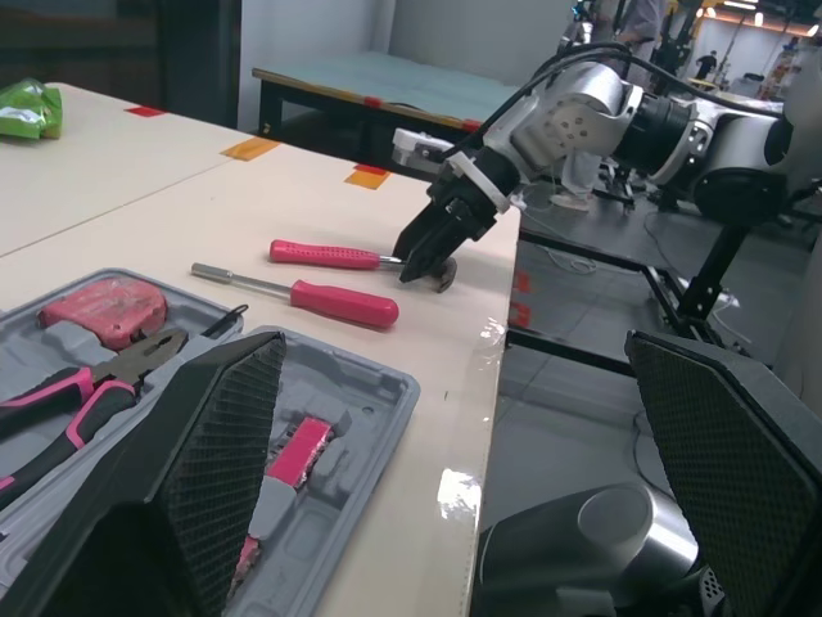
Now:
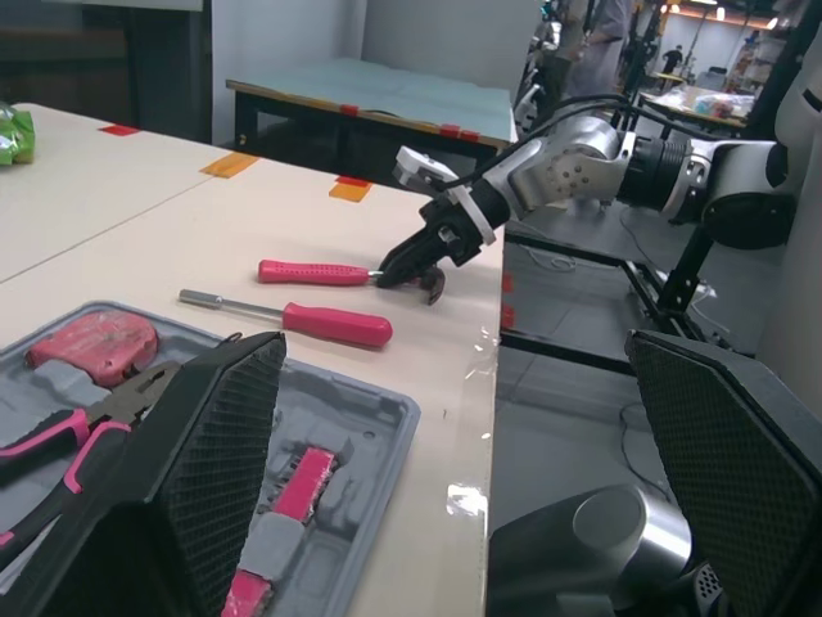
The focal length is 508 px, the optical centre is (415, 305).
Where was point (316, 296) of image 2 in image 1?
[326, 276]
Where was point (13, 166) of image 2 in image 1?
[40, 140]
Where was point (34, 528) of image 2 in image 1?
[34, 475]
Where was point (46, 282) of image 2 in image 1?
[64, 249]
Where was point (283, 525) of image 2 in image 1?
[275, 488]
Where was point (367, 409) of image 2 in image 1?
[368, 385]
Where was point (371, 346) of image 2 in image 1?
[376, 326]
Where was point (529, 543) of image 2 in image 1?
[527, 533]
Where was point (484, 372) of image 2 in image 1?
[489, 358]
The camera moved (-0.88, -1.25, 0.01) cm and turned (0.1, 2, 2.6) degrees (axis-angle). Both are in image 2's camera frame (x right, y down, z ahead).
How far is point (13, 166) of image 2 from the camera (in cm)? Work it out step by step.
In image 1: (40, 140)
Lens distortion: too large to triangulate
Depth by eye ≈ 58.4 cm
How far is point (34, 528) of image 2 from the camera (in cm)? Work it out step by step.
In image 1: (34, 475)
Lens distortion: too large to triangulate
Depth by eye ≈ 21.1 cm
